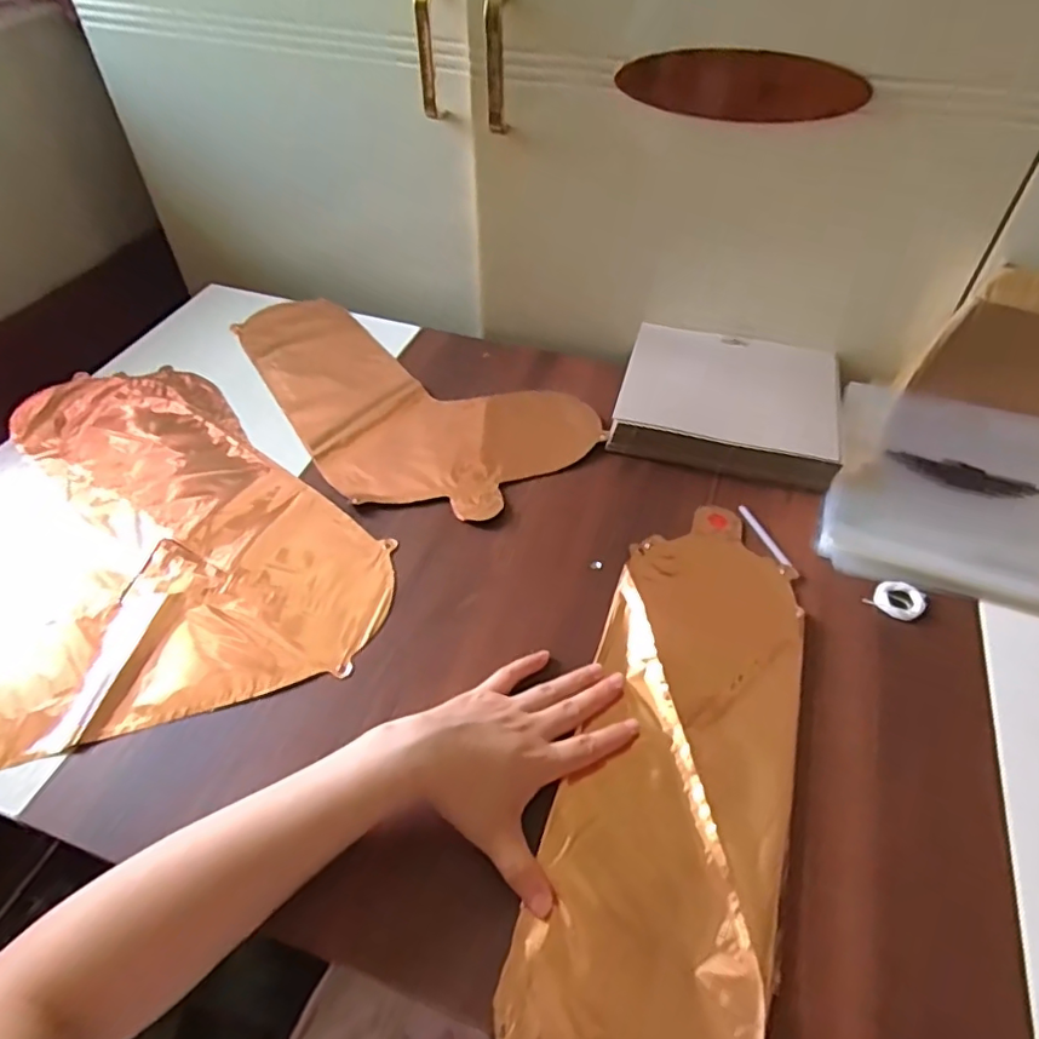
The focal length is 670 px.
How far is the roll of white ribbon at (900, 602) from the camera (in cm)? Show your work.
Opposite edges: (876, 585), (924, 614)
Actual size ≈ 4.3 cm
Size in the image = √((924 − 876)² + (614 − 585)²) = 56 px
Distance = focal length × actual size ÷ size in the image = 670 × 4.3 ÷ 56 = 51.4 cm
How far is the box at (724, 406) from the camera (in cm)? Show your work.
Opposite edges: (620, 386), (839, 426)
Actual size ≈ 21.2 cm
Size in the image = √((839 − 620)² + (426 − 386)²) = 223 px
Distance = focal length × actual size ÷ size in the image = 670 × 21.2 ÷ 223 = 63.7 cm
